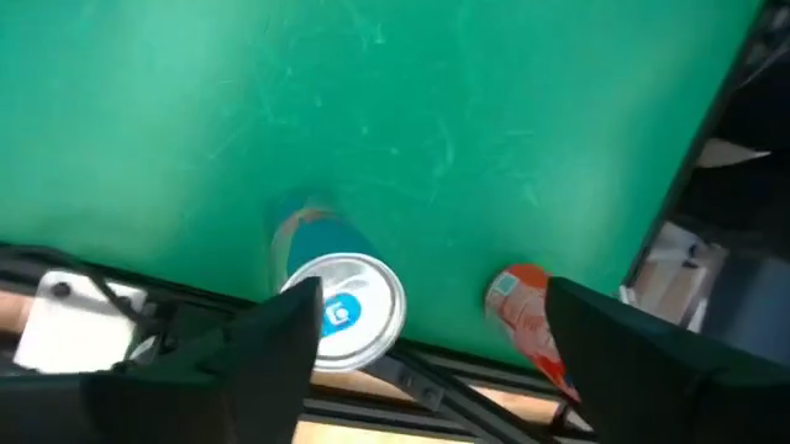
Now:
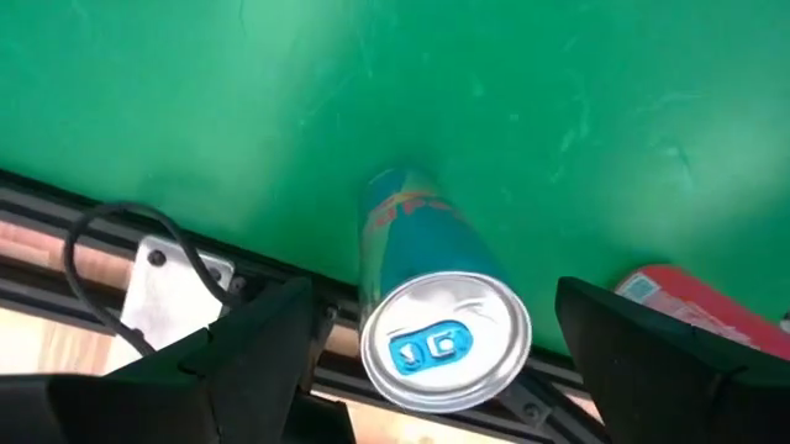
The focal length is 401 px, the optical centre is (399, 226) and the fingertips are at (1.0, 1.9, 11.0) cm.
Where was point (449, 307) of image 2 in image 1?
[340, 283]
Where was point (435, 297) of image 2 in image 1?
[329, 276]
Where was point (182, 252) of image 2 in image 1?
[88, 282]
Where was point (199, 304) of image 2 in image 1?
[105, 332]
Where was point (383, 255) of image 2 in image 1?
[288, 256]
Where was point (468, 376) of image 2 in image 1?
[362, 339]
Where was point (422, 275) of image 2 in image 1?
[318, 258]
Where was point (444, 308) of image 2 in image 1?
[337, 284]
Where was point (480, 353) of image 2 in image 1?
[368, 318]
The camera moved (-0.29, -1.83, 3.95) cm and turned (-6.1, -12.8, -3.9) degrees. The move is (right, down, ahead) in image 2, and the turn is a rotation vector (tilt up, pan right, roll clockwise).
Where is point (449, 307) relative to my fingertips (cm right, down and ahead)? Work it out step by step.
Same point in image 1: (340, 283)
Lens distortion: small
Without the rotation = (340, 283) rotated by (6.1, 12.8, 3.9) degrees = (428, 238)
Shift in y = 238 - 307 = -69 px
Pixels from centre = 238 - 226 = 12 px
Depth = (focal length * move down - pixels from centre * move ahead) / shift = (401 * (-1.83) - 12 * 3.95) / (-69) = (-733.83 - 47.4) / (-69) = -781.23 / (-69) = 11.3 cm
Right of the camera = (x - centre x) * depth / focal length = (449 - 399) * 11.3 / 401 = 1.4 cm
Down from the camera = (y - centre y) * depth / focal length = (307 - 226) * 11.3 / 401 = 2.3 cm
Offset = (right, down, depth) - fingertips = (1.4, 2.3, 11.3) - (1.0, 1.9, 11.0) = (0.4, 0.4, 0.3) cm
Between the fingers? yes
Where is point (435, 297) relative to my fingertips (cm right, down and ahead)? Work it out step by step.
Same point in image 1: (329, 276)
Lens distortion: small
Without the rotation = (329, 276) rotated by (6.1, 12.8, 3.9) degrees = (418, 231)
Shift in y = 231 - 297 = -66 px
Pixels from centre = 231 - 226 = 5 px
Depth = (focal length * move down - pixels from centre * move ahead) / shift = (401 * (-1.83) - 5 * 3.95) / (-66) = (-733.83 - 19.75) / (-66) = -753.58 / (-66) = 11.4 cm
Right of the camera = (x - centre x) * depth / focal length = (435 - 399) * 11.4 / 401 = 1.0 cm
Down from the camera = (y - centre y) * depth / focal length = (297 - 226) * 11.4 / 401 = 2.0 cm
Offset = (right, down, depth) - fingertips = (1.0, 2.0, 11.4) - (1.0, 1.9, 11.0) = (0.0, 0.1, 0.4) cm
Between the fingers? yes
